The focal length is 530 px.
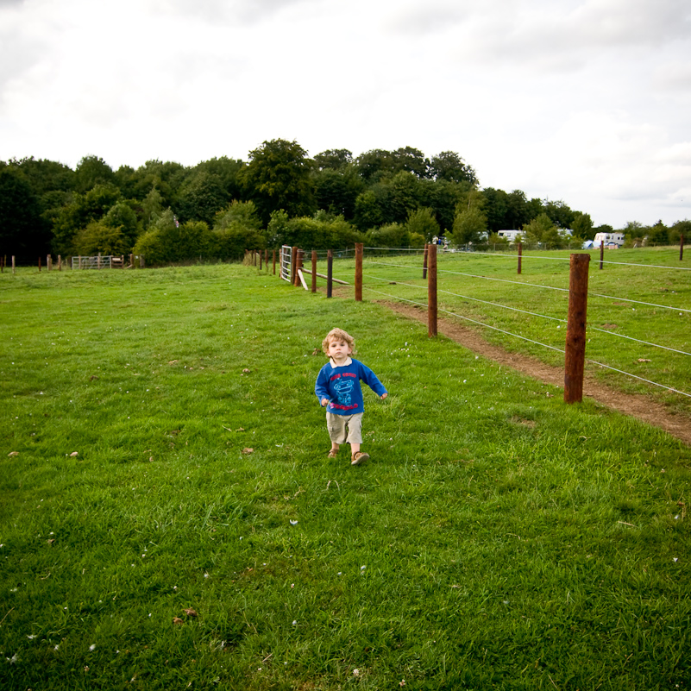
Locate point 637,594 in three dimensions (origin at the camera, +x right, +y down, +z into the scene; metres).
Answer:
(1.79, 1.53, 3.29)

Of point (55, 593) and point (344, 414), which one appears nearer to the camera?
point (55, 593)

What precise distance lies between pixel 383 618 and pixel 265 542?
3.82 feet

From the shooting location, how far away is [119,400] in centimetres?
732

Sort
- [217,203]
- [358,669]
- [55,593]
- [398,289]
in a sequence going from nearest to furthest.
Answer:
[358,669], [55,593], [398,289], [217,203]

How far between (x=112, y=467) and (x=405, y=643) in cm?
349

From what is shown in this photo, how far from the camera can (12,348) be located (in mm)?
10422

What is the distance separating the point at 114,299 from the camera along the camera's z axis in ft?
62.7

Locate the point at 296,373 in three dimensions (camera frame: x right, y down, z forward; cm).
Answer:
(-76, 43, 826)

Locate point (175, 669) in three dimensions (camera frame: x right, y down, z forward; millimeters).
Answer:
(-911, 1740, 2869)

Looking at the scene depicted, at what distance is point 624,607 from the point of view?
3.20 metres

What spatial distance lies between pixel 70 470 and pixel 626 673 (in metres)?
4.84

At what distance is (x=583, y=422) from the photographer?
5770 millimetres

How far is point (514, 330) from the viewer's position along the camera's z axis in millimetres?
10688

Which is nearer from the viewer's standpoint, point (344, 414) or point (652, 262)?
point (344, 414)

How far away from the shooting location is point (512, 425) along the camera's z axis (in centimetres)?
589

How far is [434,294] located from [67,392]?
20.3ft

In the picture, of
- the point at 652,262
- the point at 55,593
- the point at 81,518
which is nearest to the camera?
the point at 55,593

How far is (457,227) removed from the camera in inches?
2248

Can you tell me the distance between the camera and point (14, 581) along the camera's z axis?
11.6ft

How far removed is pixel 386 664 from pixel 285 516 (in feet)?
5.39

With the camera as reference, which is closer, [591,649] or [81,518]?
[591,649]

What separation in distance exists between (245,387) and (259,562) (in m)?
4.15
